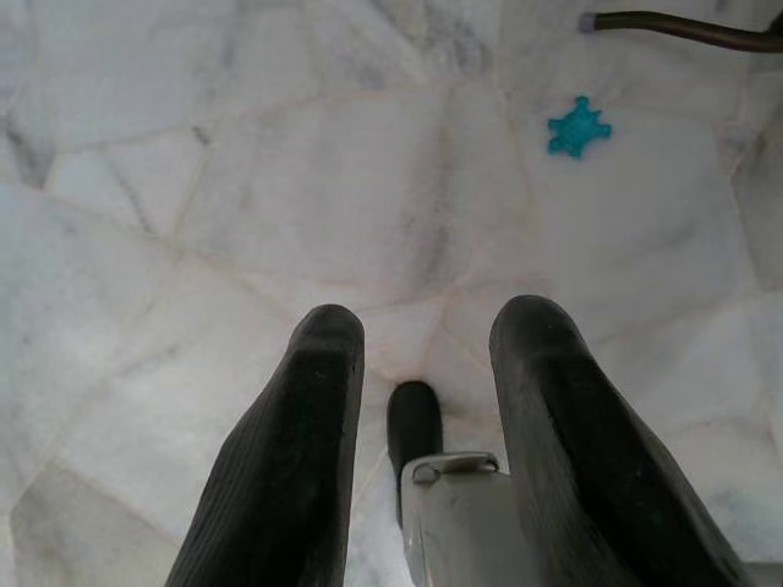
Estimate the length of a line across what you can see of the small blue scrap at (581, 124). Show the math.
Real size ≈ 9.3 cm
Edges: (548, 150), (600, 111)
Size in pixels = √((600 − 548)² + (150 − 111)²) = 65 px
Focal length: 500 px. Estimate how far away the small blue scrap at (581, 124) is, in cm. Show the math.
Distance from the camera = focal length × real size ÷ size in pixels = 500 × 9.3 ÷ 65 = 71.5 cm
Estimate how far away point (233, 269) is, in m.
0.66
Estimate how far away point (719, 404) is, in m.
0.65
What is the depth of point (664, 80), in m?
0.70
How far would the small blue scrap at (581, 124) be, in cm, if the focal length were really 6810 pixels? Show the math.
Distance from the camera = focal length × real size ÷ size in pixels = 6810 × 9.3 ÷ 65 = 974.4 cm
